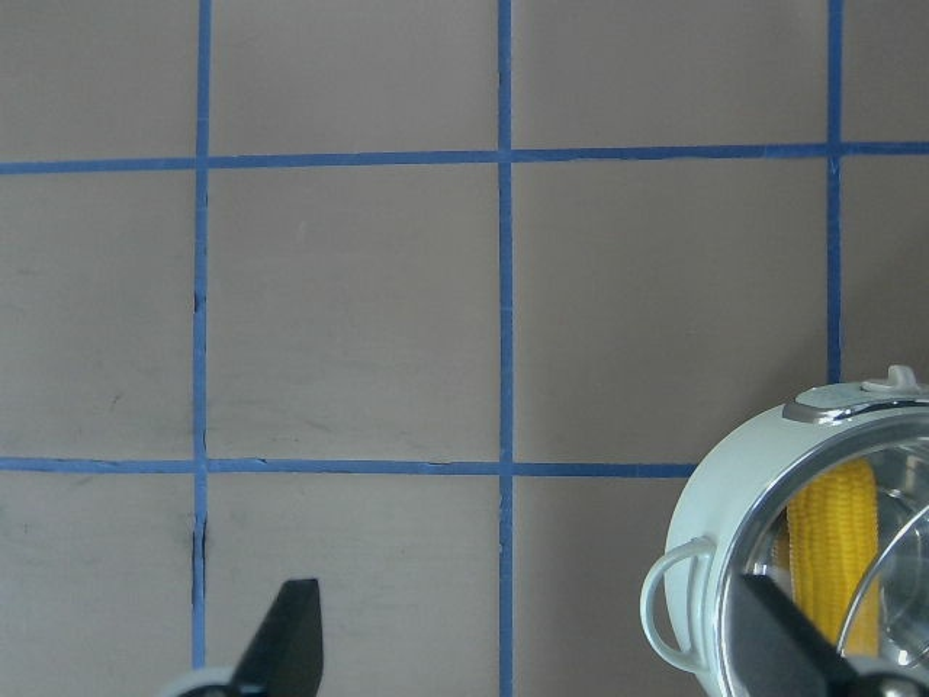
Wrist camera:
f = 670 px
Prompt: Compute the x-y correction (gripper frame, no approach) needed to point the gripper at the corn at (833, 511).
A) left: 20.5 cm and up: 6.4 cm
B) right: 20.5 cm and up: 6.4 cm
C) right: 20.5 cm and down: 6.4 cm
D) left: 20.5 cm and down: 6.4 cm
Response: C

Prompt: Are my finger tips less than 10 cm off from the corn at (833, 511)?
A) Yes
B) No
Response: B

